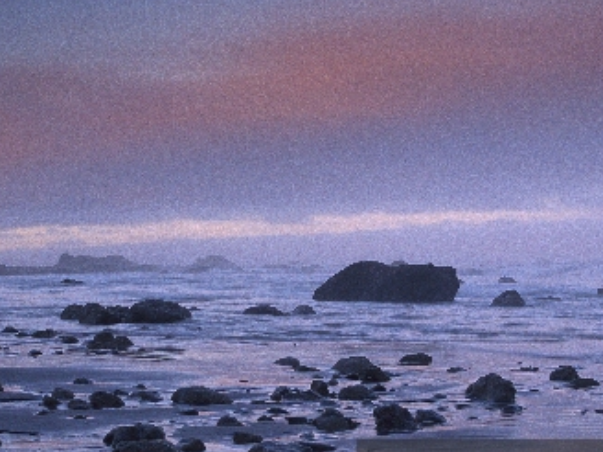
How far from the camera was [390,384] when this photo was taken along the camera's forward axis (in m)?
14.6

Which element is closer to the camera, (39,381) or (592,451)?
(592,451)

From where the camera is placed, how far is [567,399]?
13.0 m

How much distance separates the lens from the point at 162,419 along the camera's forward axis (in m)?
11.1

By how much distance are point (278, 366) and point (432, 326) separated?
1204 centimetres

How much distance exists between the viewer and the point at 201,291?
56.3 meters

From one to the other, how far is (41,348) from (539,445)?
48.4ft

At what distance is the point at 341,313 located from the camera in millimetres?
35229

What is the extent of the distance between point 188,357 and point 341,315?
15049 millimetres

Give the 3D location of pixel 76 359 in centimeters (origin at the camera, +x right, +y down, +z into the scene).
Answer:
(-464, 277, 1898)

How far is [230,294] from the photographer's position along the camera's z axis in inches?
1994

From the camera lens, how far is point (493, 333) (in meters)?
25.7

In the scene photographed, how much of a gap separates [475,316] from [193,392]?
2105cm

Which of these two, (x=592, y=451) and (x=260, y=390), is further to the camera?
(x=260, y=390)

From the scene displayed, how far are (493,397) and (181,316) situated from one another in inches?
788

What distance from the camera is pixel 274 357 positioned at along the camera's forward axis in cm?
1960

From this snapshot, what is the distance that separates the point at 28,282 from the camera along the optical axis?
77.8 metres

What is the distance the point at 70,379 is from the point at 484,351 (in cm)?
959

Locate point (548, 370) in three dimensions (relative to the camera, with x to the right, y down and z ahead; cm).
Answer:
(449, 265, 1689)

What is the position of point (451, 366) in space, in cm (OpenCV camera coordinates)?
(283, 268, 1751)
